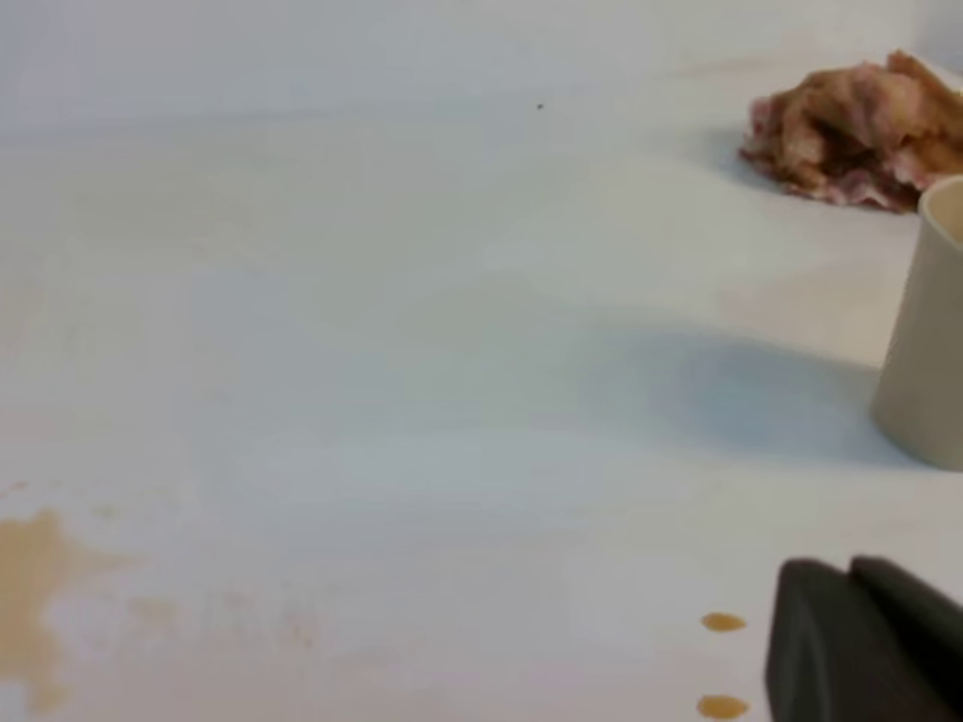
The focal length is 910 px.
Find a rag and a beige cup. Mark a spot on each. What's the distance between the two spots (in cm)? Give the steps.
Rag: at (858, 133), depth ≈ 49.6 cm
Beige cup: at (930, 324), depth ≈ 32.9 cm
Offset across the image ≈ 12.3 cm
Depth offset = 49.6 - 32.9 = 16.7 cm
Total distance = sqrt(offset across the image^2 + depth offset^2) = sqrt(12.3^2 + 16.7^2) = 20.7 cm
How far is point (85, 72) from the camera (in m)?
0.51
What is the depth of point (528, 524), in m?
0.32
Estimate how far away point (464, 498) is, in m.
0.33
